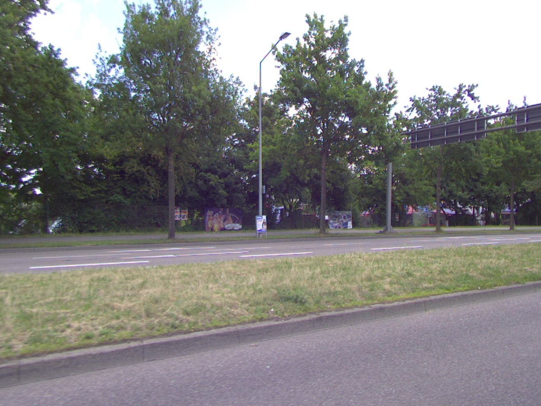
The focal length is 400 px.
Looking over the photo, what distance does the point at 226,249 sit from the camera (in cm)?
1402

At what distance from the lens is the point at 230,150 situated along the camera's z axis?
29.1 meters

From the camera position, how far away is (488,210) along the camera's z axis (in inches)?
2219

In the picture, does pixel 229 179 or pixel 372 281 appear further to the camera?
pixel 229 179

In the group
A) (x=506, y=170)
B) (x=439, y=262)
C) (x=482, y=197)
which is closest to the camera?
(x=439, y=262)

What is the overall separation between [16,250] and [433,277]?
14.1 meters

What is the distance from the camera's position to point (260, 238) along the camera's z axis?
20.7 meters

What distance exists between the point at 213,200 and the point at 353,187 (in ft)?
54.3

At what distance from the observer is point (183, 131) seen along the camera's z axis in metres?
21.4

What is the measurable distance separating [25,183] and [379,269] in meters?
23.1

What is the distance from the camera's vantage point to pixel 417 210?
4937 centimetres

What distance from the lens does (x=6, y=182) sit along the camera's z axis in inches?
1015

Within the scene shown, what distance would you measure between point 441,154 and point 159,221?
71.1ft

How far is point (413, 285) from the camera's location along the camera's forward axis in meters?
6.31

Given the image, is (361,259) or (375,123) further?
(375,123)

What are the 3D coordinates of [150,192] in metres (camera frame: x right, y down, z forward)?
(-8.05, -0.67, 26.67)

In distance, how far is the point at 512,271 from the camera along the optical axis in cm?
777

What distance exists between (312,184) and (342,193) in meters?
3.95

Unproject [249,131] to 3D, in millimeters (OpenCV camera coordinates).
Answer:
(-1745, -5521, 32438)

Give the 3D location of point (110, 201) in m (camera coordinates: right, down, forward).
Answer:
(-9.90, -0.07, 24.57)

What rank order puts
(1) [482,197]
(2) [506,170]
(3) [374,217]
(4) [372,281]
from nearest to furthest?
(4) [372,281]
(2) [506,170]
(3) [374,217]
(1) [482,197]

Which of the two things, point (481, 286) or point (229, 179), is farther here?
point (229, 179)

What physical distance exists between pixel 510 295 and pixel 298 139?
72.4 feet
